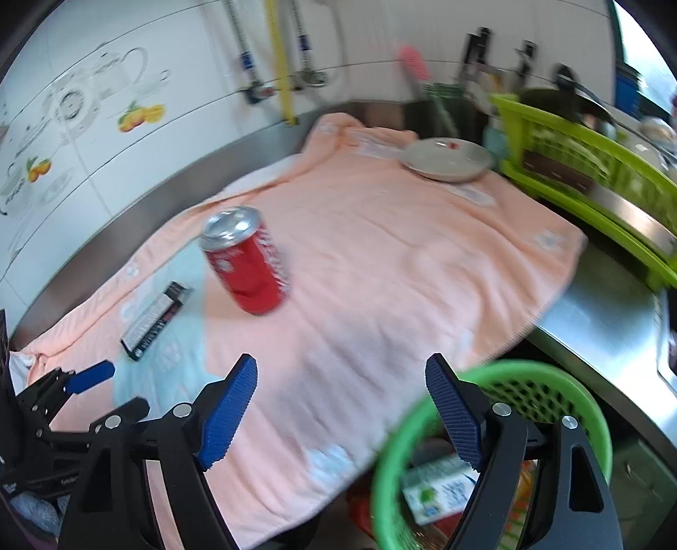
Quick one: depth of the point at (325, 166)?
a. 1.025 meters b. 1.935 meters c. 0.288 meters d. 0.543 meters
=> d. 0.543 meters
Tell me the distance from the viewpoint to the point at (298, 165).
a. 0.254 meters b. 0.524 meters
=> b. 0.524 meters
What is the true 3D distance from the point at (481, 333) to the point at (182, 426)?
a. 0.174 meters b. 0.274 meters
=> b. 0.274 meters
